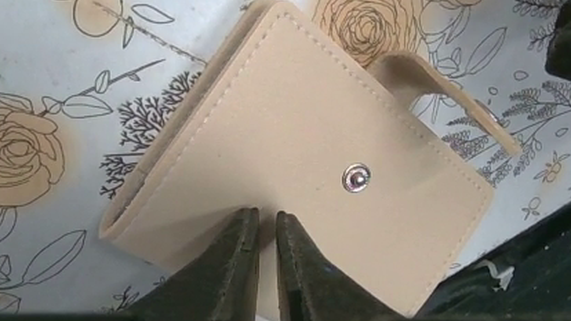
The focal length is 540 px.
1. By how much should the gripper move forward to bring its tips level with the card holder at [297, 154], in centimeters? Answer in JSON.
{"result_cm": 1.5}
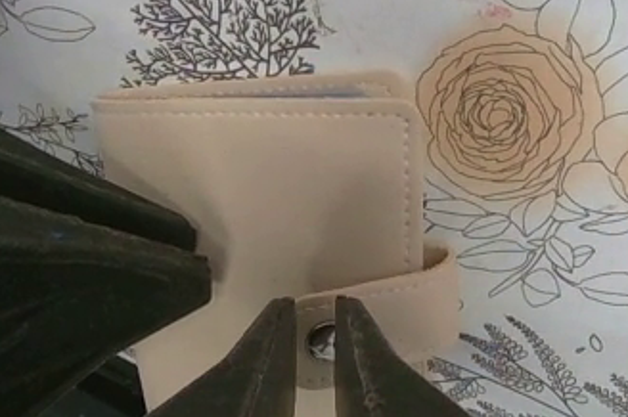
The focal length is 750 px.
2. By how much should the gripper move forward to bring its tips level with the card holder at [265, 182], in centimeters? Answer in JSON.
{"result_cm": 3.3}
